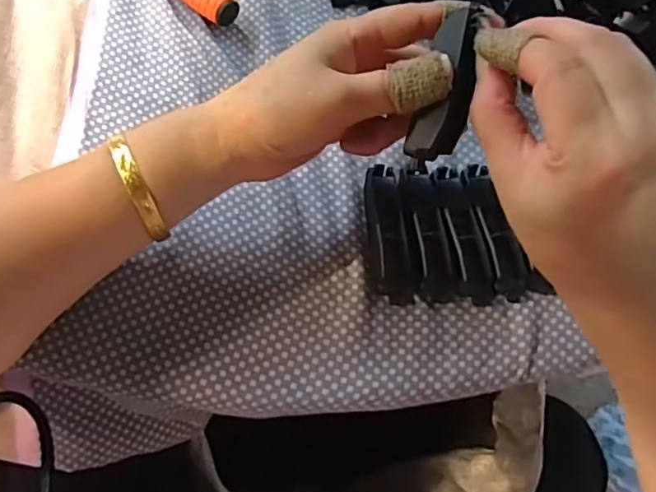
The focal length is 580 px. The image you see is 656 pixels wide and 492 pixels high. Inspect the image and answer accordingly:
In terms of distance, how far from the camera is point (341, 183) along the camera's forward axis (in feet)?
1.107

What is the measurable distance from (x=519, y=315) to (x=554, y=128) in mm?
141

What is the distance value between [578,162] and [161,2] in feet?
0.930

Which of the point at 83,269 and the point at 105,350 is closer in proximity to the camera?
the point at 83,269

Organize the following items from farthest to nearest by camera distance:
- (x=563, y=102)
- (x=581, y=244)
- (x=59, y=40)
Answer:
(x=59, y=40) > (x=581, y=244) > (x=563, y=102)

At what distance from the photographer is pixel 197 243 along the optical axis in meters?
0.318

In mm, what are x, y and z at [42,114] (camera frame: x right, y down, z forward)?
(-170, -78, 325)

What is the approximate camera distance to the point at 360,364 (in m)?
0.310

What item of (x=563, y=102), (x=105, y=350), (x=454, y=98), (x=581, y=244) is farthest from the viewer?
(x=105, y=350)

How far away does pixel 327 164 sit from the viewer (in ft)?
1.117

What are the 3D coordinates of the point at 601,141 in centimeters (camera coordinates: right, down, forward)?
(9.3, -3.7, 20.2)

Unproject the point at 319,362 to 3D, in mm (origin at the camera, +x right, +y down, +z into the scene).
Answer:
(-6, 57, 307)

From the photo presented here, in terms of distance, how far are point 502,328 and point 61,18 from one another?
322 millimetres

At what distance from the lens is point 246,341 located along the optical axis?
12.04 inches

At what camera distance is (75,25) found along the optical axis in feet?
1.126

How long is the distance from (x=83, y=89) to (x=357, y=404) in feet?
0.785

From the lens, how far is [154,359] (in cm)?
29.9

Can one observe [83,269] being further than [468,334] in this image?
No

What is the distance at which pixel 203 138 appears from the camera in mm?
247

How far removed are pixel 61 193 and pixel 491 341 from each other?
22.7 centimetres

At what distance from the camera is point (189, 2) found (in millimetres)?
349

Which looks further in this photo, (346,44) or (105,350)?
(105,350)

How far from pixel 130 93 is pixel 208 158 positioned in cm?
12.6
